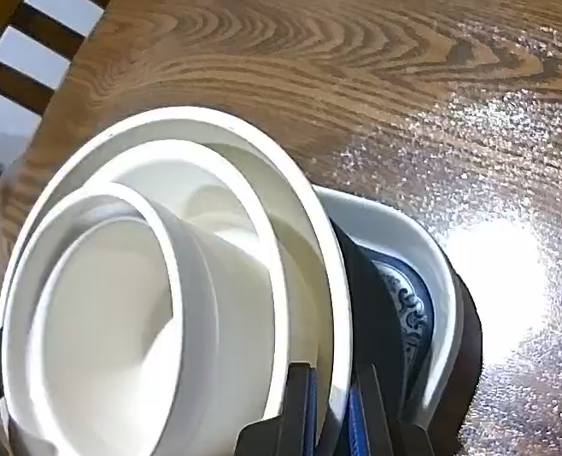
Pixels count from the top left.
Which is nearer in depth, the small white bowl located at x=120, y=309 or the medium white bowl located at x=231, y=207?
The medium white bowl.
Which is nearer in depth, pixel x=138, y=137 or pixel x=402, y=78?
Pixel x=138, y=137.
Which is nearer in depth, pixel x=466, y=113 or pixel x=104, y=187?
Pixel x=104, y=187.
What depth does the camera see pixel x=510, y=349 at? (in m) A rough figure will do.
0.15 meters.
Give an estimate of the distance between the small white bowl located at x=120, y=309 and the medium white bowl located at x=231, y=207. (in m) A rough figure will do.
0.06 meters.
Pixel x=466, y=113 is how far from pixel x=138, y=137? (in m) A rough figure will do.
0.12 meters.
